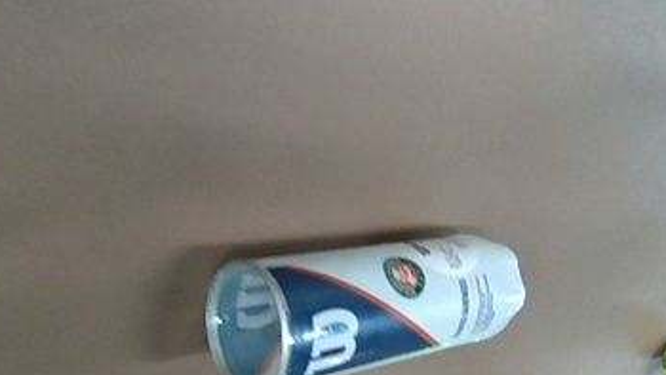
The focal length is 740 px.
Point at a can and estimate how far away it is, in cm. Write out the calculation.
Pixel: (368, 313)
Edges: (352, 247), (377, 367)
Span in pixels = sqrt((377 - 352)^2 + (367 - 247)^2) = 123 px
Physical span ≈ 6.9 cm
Distance = focal length * physical span / span in pixels = 740 * 6.9 / 123 = 41.5 cm
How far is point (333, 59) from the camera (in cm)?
39.3
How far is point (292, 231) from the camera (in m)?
0.437
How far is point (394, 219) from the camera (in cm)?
49.3
